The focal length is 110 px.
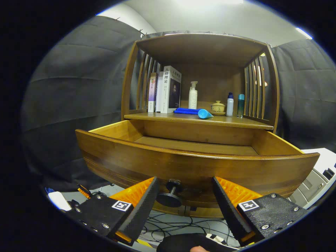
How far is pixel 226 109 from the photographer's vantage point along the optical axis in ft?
1.71

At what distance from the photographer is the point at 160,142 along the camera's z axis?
18.13 inches

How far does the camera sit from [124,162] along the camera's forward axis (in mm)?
174

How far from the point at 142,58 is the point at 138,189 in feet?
1.90

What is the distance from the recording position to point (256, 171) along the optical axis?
4.31 inches

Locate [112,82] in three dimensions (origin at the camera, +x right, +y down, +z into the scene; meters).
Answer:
(-0.534, -0.463, 0.921)

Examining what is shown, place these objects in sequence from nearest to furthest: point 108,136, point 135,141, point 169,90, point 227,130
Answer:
point 108,136, point 227,130, point 135,141, point 169,90

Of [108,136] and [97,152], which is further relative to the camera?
[108,136]

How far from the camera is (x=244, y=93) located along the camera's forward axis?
21.86 inches

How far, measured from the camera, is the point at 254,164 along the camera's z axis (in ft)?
0.36

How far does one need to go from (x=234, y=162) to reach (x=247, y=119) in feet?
1.29

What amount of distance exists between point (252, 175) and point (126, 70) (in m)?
0.50

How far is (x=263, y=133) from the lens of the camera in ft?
0.97

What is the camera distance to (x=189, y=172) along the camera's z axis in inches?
5.46

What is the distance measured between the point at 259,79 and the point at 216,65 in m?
0.33

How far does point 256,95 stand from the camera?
1.240ft

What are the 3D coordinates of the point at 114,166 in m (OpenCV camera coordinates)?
(-0.104, 0.085, 0.187)

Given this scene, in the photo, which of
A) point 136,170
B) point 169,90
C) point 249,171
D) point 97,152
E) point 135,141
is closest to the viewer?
point 249,171

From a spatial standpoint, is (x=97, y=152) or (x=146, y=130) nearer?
(x=97, y=152)

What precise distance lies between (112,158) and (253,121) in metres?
0.47

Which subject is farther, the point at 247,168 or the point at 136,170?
the point at 136,170

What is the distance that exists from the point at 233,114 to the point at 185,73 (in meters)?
0.41

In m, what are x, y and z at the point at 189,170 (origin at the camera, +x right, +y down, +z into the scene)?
(0.026, 0.067, 0.138)
